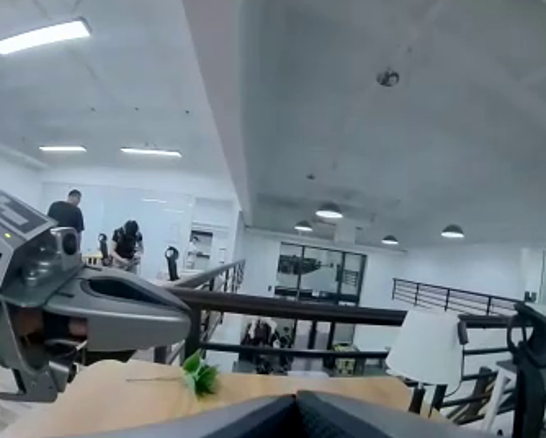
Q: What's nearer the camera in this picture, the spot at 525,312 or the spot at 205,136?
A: The spot at 525,312
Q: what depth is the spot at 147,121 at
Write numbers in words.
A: Four hundred forty-five centimetres
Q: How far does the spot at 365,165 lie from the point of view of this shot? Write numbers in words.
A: Four hundred fifty-one centimetres
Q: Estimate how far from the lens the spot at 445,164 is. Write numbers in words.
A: Three hundred seventy-six centimetres
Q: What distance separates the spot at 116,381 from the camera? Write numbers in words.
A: Sixty-one centimetres
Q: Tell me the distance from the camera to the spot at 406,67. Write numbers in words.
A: Two hundred twenty-six centimetres
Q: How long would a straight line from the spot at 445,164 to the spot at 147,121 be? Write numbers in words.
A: Five hundred forty-three centimetres
